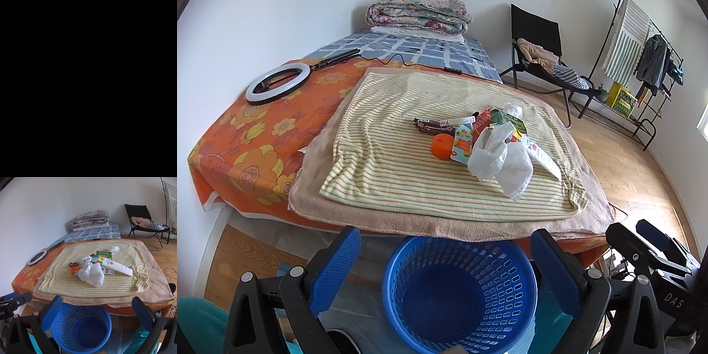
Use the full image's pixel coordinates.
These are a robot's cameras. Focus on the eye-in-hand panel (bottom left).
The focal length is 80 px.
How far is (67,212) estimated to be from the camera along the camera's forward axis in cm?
147.7

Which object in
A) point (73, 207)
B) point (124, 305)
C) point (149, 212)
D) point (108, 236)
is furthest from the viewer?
point (73, 207)

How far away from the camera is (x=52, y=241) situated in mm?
1187

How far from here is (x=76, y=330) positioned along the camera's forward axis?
40.5 centimetres

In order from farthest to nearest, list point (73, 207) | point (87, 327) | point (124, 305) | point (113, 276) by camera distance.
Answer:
point (73, 207), point (87, 327), point (113, 276), point (124, 305)

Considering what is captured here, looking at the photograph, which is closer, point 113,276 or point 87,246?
point 113,276

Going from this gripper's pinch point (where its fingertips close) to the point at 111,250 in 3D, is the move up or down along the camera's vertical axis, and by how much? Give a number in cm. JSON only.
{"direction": "up", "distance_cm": 13.3}

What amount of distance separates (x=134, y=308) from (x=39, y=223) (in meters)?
1.253

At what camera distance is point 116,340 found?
0.310 meters

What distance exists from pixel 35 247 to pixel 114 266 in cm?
98.6

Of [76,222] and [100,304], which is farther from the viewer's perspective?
[76,222]

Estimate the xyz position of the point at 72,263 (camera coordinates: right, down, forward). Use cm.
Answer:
(-8.8, -1.2, 46.1)

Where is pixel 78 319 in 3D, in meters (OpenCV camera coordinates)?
(-0.067, 0.317, 0.418)

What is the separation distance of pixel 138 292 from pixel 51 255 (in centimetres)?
70.6

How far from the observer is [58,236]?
1.320 meters

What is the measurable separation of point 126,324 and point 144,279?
0.325 m

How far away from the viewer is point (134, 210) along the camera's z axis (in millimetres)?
1220

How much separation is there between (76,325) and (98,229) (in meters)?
1.233

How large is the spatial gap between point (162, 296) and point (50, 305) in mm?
336

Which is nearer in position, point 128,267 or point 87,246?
point 128,267

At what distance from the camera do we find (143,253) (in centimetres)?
42.8

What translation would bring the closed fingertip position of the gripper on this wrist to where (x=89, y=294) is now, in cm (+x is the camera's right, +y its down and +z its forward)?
(-1.2, 5.7, 16.1)

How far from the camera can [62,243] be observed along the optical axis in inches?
34.79

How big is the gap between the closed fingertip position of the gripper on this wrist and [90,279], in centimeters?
18.8

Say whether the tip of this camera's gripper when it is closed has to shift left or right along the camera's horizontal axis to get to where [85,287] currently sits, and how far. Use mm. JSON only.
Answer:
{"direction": "left", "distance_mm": 26}

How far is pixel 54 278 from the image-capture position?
40.1cm

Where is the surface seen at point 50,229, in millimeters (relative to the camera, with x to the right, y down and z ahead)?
(-595, -560, 1112)
